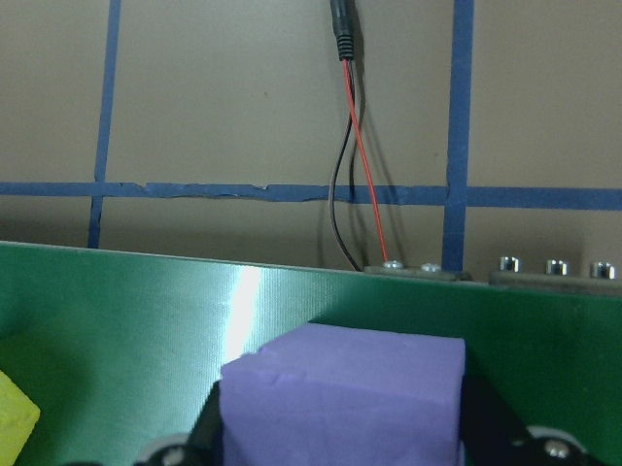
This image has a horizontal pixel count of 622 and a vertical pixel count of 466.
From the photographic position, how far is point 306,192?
256mm

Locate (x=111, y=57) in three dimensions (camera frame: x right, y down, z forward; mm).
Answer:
(-144, -123, 316)

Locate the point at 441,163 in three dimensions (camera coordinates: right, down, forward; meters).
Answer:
(0.065, -0.035, 0.230)

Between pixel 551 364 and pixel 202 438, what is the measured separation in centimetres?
11.1

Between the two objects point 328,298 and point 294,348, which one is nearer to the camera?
point 294,348

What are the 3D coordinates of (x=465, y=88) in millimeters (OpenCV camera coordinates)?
(76, -73, 228)

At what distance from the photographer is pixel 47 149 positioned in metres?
0.334

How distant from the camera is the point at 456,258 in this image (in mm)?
225

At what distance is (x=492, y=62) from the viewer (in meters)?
0.224

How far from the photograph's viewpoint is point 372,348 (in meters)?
0.150

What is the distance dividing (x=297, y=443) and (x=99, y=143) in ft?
0.880

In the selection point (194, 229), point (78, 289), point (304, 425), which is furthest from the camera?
point (194, 229)

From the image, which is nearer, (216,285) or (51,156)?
(216,285)

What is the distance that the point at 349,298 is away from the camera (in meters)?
0.172

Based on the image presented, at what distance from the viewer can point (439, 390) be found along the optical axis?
0.391ft

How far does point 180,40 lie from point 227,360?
216 millimetres

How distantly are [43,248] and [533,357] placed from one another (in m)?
0.233

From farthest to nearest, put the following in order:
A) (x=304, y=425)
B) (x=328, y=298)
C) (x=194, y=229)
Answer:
(x=194, y=229) → (x=328, y=298) → (x=304, y=425)

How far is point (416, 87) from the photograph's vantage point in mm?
237

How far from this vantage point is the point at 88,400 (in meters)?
0.215

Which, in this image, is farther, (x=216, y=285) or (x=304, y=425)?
(x=216, y=285)

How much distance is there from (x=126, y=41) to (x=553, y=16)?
26.6 centimetres

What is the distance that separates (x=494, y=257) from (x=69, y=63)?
0.322 metres
